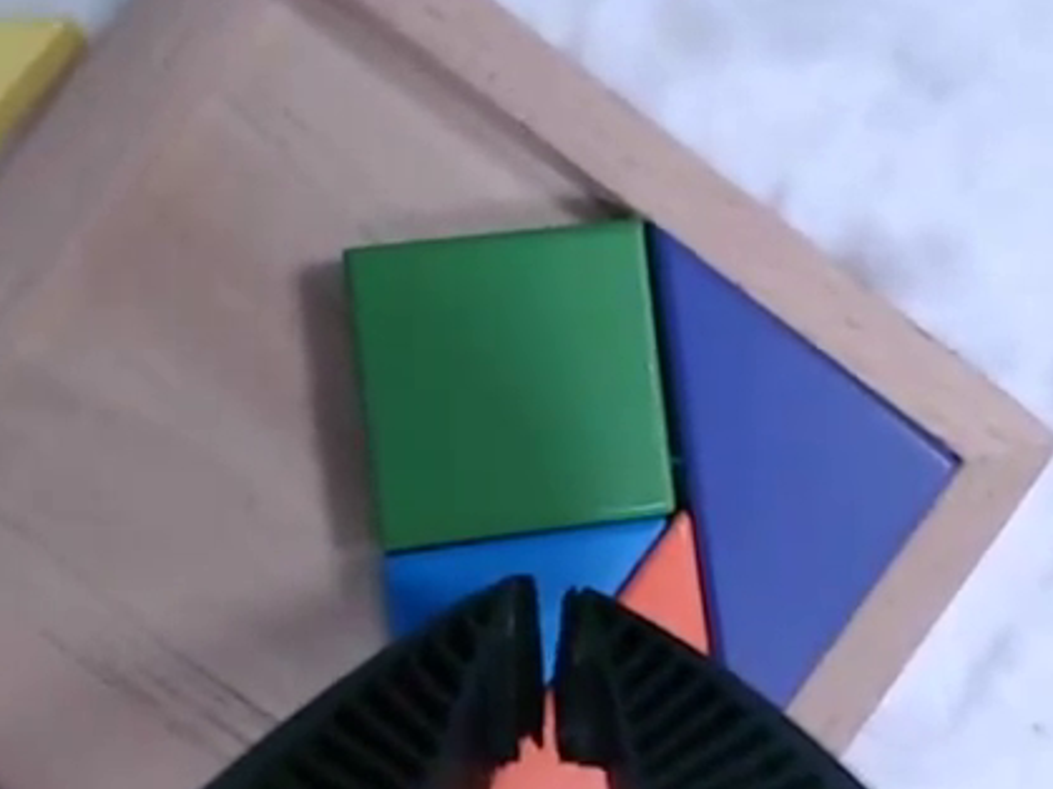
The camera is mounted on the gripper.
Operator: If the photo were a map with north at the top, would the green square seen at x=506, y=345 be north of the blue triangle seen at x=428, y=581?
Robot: yes
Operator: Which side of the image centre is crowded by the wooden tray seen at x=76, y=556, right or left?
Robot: left
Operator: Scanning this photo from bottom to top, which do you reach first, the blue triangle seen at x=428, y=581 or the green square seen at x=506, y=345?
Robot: the blue triangle
